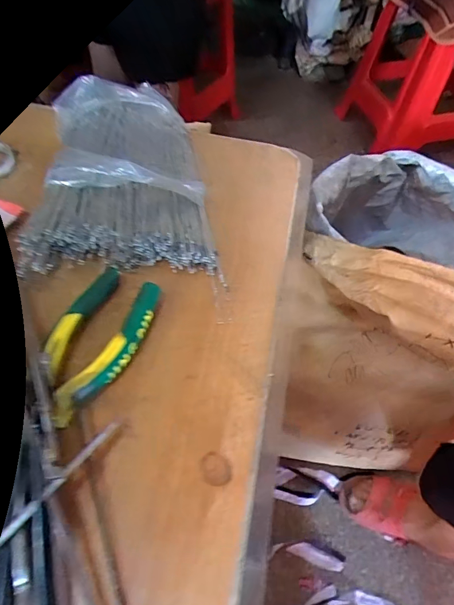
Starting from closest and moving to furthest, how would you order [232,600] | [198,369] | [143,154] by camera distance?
[232,600]
[198,369]
[143,154]

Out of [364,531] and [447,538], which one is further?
[364,531]

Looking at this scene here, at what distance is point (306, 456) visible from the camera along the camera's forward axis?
812mm

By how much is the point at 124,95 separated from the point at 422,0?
4.358 feet

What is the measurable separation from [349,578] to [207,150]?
0.753 metres

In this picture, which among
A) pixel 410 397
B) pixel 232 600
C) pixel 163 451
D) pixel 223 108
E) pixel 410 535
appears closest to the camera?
pixel 232 600

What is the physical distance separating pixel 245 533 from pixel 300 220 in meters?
0.369

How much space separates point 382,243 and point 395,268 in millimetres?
344

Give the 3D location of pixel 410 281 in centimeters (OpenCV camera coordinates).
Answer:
(19.2, -2.2, 43.6)

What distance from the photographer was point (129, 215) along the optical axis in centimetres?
36.2

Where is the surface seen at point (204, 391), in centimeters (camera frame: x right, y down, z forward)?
(-1.5, 6.1, 28.7)

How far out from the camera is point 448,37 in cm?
115.2

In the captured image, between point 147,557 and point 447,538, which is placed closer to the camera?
point 147,557

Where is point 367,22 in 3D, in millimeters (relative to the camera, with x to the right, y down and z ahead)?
(630, -1253, 1867)

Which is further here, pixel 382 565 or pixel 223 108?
pixel 223 108

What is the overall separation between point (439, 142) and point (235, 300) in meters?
1.466

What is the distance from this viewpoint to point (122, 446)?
0.259 m

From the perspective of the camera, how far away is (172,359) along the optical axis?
29.7 centimetres

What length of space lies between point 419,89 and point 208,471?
1385mm

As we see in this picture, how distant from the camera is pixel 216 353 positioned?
0.304 meters

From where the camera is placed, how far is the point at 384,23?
4.705 ft

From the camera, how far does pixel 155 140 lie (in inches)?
16.30

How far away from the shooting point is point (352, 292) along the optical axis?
451mm
